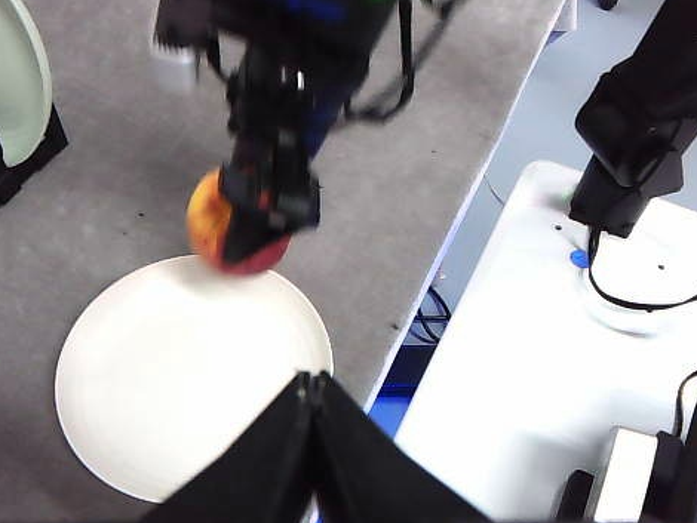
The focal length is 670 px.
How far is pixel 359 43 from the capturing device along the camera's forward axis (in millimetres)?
357

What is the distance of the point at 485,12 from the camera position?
79.8 centimetres

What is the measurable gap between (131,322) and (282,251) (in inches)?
5.28

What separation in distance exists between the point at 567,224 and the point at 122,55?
1.581ft

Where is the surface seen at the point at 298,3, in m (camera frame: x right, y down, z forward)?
(-0.025, -0.128, 0.333)

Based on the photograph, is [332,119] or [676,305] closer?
[332,119]

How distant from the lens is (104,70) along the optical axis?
69.0cm

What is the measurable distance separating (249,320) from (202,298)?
0.142 feet

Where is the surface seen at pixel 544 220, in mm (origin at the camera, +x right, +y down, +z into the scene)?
(179, -38, 628)

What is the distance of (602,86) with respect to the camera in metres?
0.512

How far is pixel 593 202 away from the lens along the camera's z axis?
0.601 meters

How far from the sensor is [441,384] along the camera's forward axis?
1.724 feet

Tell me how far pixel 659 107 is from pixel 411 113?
263 millimetres

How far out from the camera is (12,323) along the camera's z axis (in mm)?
521

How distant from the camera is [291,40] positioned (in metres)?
0.354

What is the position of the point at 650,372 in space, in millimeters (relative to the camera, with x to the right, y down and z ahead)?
(237, 88, 548)

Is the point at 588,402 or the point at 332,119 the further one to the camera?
the point at 588,402

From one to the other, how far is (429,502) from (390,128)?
62.1cm

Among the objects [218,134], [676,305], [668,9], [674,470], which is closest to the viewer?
[674,470]

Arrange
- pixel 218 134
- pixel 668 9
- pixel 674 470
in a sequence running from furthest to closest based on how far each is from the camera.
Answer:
pixel 218 134
pixel 668 9
pixel 674 470

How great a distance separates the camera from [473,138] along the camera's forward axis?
68.1 cm

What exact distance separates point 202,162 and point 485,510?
0.388 meters

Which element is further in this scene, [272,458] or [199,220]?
[199,220]
